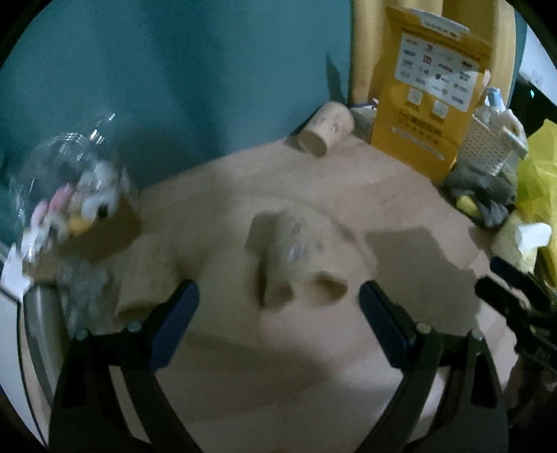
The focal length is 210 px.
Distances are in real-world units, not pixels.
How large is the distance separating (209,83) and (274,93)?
0.342 feet

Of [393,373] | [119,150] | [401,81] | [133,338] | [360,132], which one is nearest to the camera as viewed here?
[133,338]

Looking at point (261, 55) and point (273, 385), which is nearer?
point (273, 385)

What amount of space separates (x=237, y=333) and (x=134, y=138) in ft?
1.04

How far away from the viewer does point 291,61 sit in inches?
10.09

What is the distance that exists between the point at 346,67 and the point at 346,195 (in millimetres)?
277

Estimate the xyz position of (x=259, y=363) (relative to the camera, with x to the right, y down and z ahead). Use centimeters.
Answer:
(-1.7, 12.6, 16.6)

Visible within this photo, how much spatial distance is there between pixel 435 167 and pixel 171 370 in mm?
443

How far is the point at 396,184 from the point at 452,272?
15.5 cm

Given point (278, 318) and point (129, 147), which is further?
point (129, 147)

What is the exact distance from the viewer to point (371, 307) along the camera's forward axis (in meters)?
0.10

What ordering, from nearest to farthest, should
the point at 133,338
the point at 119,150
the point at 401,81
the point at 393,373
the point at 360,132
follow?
the point at 133,338 < the point at 393,373 < the point at 401,81 < the point at 119,150 < the point at 360,132

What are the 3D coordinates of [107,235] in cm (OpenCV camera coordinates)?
(-21.4, 1.2, 20.5)

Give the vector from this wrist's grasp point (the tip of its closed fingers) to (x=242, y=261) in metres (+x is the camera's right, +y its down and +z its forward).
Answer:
(-0.029, -0.005, 0.046)

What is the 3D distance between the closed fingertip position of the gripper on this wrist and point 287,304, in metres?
0.08

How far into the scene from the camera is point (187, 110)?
0.27 m

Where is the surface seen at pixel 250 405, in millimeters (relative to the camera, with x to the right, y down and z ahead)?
(-24, 162, 141)

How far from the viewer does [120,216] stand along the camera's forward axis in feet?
0.71

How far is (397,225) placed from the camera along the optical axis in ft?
0.80

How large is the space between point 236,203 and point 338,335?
0.20m

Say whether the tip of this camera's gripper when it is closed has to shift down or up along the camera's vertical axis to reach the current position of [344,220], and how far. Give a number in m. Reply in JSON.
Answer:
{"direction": "up", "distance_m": 0.041}

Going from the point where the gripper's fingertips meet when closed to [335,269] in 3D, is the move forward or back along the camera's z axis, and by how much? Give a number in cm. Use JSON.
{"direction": "forward", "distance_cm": 2.1}

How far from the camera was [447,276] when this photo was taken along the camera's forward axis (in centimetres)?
19.6

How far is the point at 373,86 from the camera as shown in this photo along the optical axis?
1.134 feet

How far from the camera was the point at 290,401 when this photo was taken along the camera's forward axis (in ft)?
0.47

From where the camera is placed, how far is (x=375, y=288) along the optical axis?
3.89 inches
